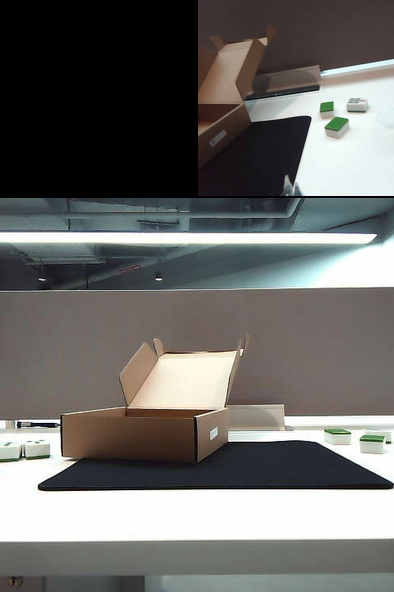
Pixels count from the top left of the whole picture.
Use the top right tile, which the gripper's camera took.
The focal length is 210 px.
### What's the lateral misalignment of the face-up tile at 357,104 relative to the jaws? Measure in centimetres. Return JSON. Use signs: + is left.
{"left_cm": -10.5}

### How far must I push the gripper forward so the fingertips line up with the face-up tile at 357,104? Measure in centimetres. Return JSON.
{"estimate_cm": 34.6}

